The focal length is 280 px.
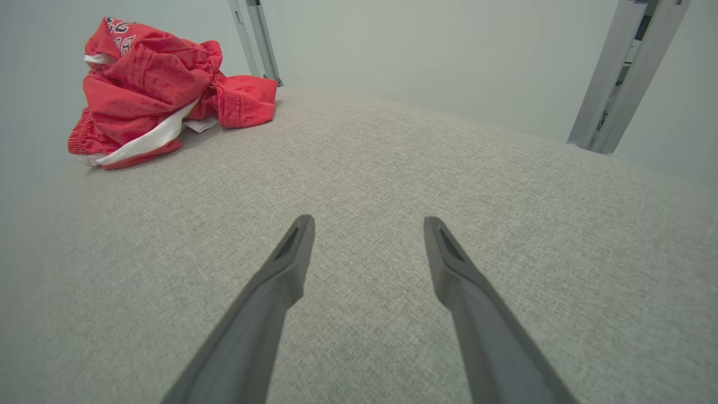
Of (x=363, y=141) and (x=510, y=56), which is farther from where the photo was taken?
(x=510, y=56)

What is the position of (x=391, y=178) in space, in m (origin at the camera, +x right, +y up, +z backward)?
(0.027, 0.018, -0.229)

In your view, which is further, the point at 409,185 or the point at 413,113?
the point at 413,113

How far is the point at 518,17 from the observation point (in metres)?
0.466

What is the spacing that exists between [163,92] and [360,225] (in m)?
0.263

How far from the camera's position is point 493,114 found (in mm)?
580

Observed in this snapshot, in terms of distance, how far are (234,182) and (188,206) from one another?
43 mm

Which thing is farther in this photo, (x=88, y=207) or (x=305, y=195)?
(x=88, y=207)

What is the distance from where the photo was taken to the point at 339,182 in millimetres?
234

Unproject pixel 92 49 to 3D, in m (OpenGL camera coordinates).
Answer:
(-0.304, 0.173, -0.298)

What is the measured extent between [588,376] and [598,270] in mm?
62

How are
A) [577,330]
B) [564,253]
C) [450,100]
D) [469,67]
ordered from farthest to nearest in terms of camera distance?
[450,100], [469,67], [564,253], [577,330]

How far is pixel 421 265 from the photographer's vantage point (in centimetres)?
16.1

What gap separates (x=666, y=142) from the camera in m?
0.412

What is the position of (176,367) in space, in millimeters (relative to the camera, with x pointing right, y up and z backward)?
(-93, -84, -137)

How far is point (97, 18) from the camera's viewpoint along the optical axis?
24.67 inches

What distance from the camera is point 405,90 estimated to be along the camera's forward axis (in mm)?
703

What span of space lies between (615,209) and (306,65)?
93.6cm

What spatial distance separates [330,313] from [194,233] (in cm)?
13.2

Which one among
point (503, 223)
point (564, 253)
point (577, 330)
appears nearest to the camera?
point (577, 330)

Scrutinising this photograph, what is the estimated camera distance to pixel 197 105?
0.333 meters

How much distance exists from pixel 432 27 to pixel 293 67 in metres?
0.561

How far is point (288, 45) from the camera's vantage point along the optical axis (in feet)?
3.061
